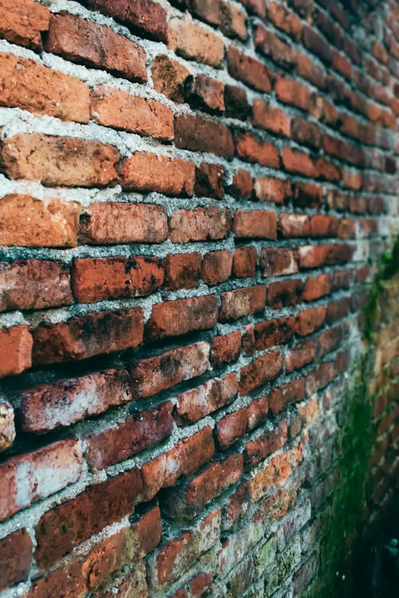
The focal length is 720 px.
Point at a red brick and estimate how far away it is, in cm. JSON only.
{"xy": [88, 336], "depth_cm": 106.4}
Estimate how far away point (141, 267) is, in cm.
115.8
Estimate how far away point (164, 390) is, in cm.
121.7
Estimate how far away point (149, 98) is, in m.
1.174
